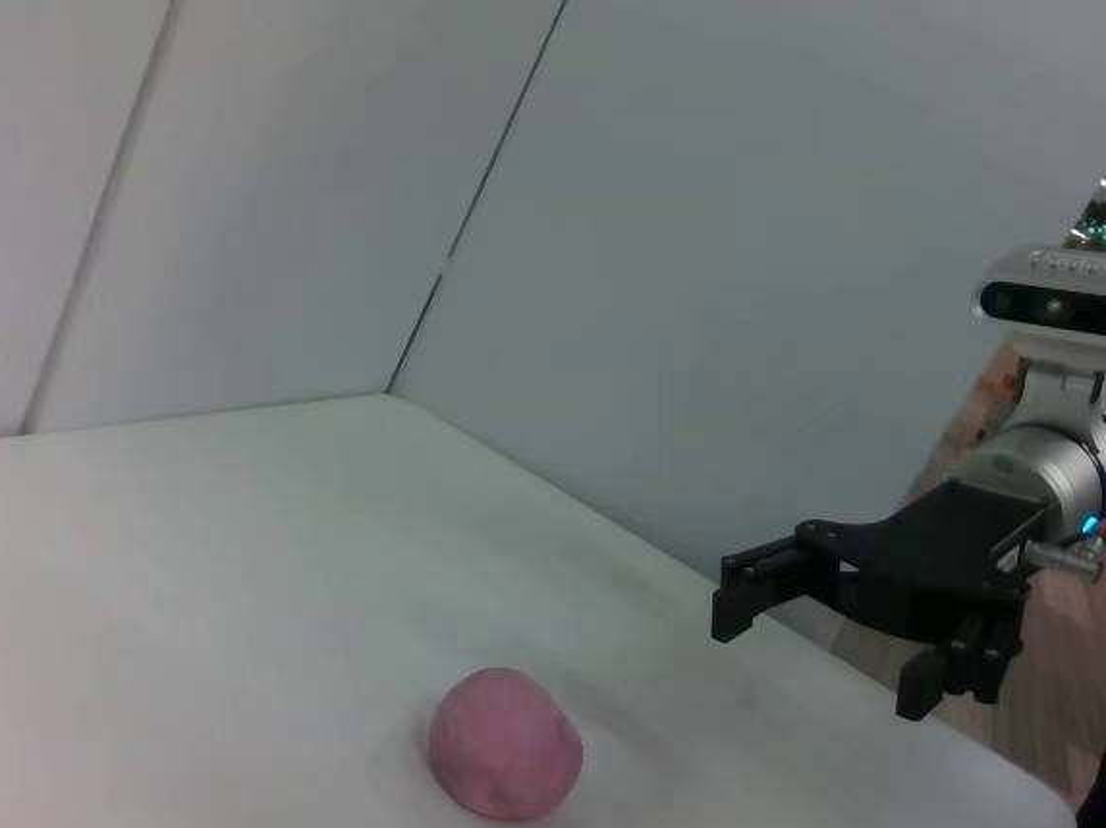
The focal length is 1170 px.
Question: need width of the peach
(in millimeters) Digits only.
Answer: 55

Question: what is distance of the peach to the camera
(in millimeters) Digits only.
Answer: 455

